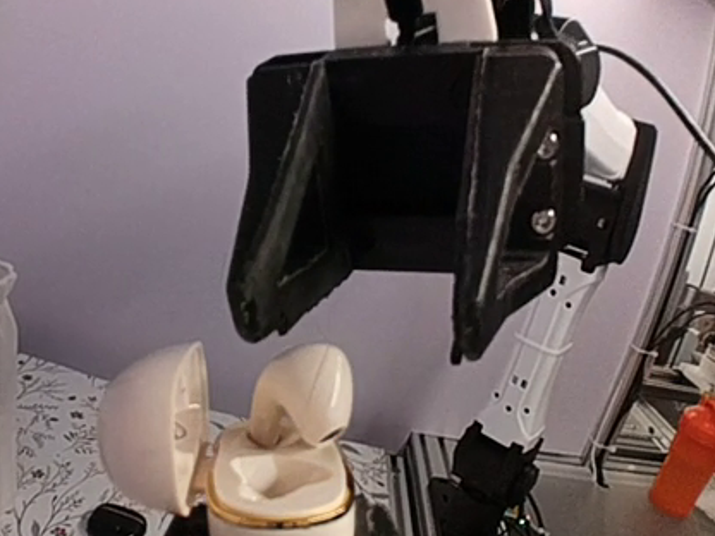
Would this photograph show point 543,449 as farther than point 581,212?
Yes

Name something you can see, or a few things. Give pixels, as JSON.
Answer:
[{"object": "cream earbud", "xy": [303, 397]}]

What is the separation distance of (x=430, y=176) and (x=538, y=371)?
406 millimetres

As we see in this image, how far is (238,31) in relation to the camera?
0.68 meters

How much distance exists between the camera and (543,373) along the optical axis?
1.725 ft

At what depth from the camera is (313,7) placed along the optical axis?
67.2cm

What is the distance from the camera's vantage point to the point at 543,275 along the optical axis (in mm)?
160

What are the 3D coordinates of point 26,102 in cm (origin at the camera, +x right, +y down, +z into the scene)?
(-45.2, -22.8, 69.3)

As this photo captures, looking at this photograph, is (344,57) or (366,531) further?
(344,57)

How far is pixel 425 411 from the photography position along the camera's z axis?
82.3 cm

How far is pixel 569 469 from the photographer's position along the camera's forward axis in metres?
0.81

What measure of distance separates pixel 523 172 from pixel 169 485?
96mm

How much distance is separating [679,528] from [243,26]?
0.90 meters

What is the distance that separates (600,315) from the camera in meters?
0.79

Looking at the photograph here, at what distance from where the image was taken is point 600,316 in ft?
2.58

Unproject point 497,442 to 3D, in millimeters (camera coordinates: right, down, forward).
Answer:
(140, 171, 552)

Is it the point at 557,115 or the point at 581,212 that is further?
the point at 581,212

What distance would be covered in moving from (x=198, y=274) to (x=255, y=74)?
0.63m
